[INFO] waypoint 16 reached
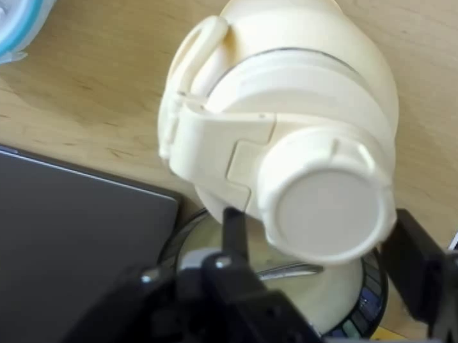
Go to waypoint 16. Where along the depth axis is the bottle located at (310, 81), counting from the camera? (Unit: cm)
15.4 cm
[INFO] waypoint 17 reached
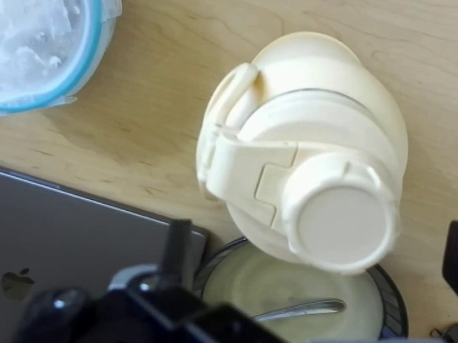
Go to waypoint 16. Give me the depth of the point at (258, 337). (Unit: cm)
8.8 cm
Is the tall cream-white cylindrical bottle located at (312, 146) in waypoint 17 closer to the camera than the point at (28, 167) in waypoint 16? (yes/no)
yes
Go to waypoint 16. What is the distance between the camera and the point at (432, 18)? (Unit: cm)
35.3 cm
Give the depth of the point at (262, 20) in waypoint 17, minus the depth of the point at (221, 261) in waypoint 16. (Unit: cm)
26.4 cm
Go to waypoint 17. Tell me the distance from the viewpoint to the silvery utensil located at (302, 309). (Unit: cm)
45.0 cm
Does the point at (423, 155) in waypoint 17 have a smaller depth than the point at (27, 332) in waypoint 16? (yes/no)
yes
